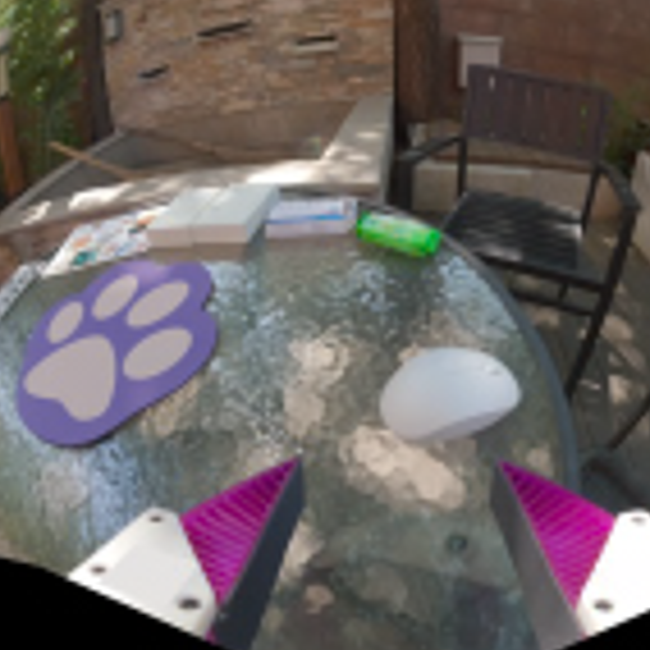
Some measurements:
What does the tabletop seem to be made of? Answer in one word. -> Glass
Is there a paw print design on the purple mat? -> Yes, the purple mat has a paw print design on it.
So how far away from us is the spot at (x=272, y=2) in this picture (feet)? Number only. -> 7.3
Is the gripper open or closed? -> The gripper is open.
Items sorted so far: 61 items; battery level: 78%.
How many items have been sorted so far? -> 61 items
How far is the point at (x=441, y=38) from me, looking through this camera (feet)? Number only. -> 7.9
